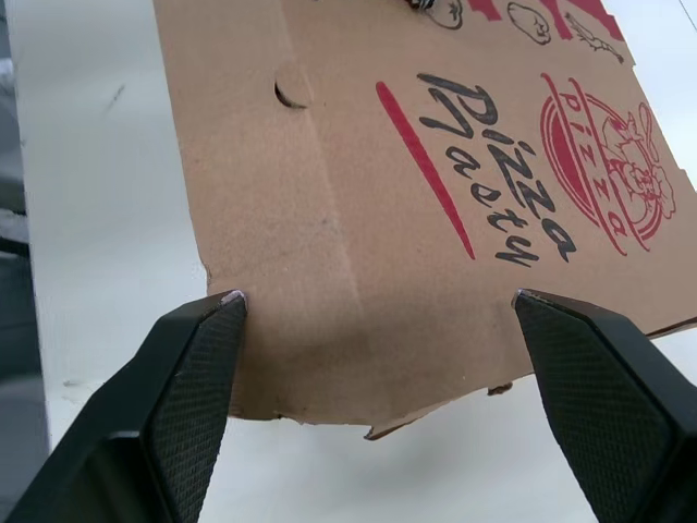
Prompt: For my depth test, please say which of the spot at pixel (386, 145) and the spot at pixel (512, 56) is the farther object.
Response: spot at pixel (512, 56)

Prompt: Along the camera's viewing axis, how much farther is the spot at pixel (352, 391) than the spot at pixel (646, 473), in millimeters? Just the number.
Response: 35

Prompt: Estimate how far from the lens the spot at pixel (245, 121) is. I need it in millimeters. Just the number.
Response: 110

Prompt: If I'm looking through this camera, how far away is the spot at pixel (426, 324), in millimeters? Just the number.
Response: 103

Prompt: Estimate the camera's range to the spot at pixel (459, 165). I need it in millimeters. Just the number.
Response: 126

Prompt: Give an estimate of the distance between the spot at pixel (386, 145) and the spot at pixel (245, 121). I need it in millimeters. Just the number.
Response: 37

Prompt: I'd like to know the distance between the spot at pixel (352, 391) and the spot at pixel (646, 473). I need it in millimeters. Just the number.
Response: 55

